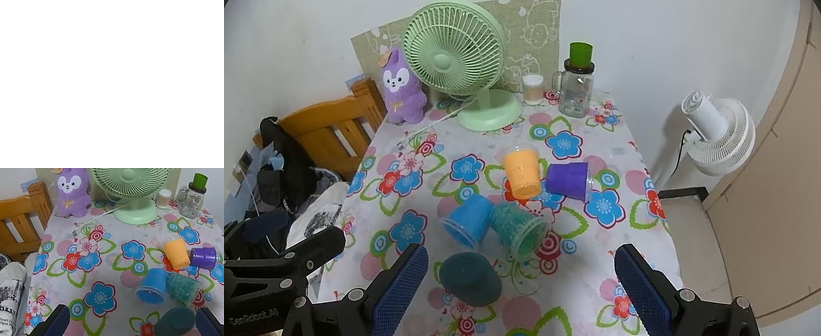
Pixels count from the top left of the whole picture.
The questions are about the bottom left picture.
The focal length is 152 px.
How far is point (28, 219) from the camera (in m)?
0.601
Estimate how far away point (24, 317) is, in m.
0.458
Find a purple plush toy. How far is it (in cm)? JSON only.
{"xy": [72, 189], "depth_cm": 46.9}
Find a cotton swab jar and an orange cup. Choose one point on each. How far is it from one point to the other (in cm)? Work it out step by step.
Cotton swab jar: at (163, 198), depth ≈ 57.0 cm
Orange cup: at (177, 253), depth ≈ 40.9 cm
Offset across the image ≈ 23.8 cm
Depth offset = 57.0 - 40.9 = 16.1 cm
Distance = sqrt(offset across the image^2 + depth offset^2) = sqrt(23.8^2 + 16.1^2) = 28.7 cm
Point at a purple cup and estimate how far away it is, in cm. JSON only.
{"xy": [204, 257], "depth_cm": 40.6}
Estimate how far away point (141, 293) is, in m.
0.379
